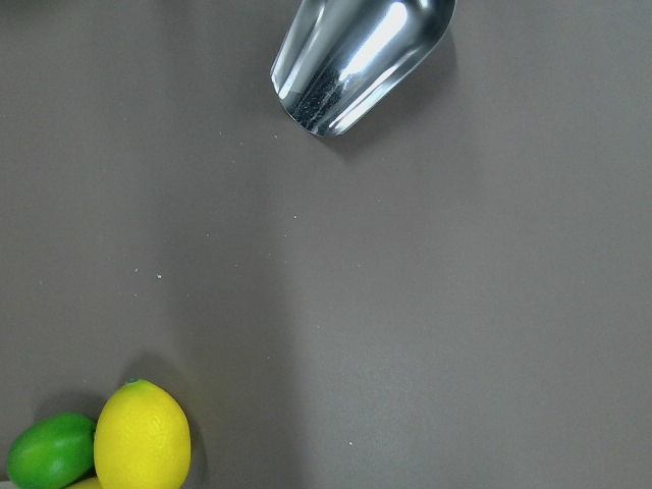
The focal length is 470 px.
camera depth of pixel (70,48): 37.6 cm.
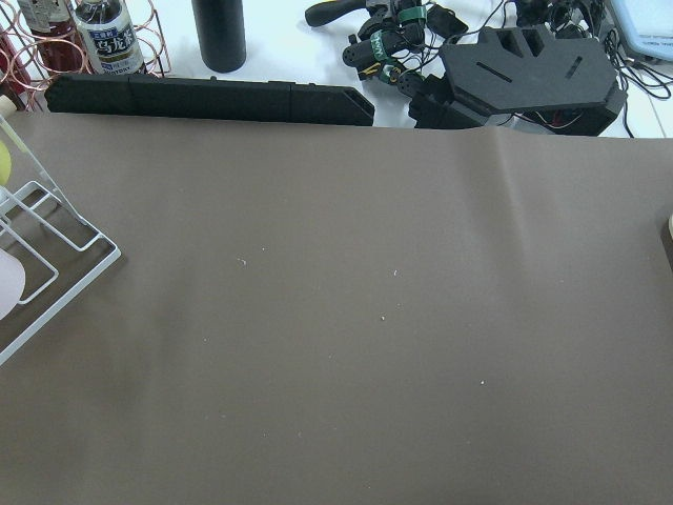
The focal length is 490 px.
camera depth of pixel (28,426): 43.5 cm.
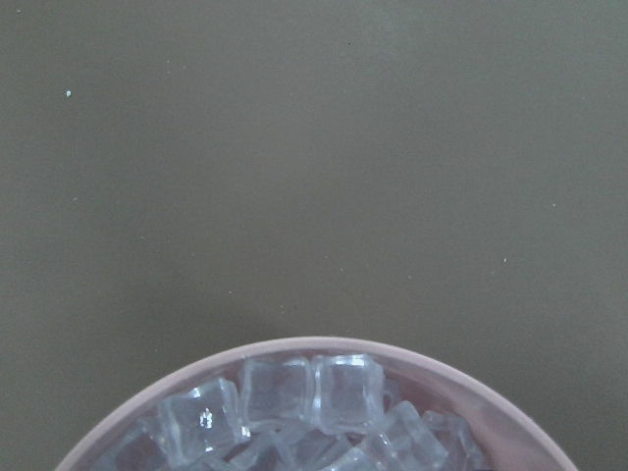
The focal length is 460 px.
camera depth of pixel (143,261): 24.4 cm.
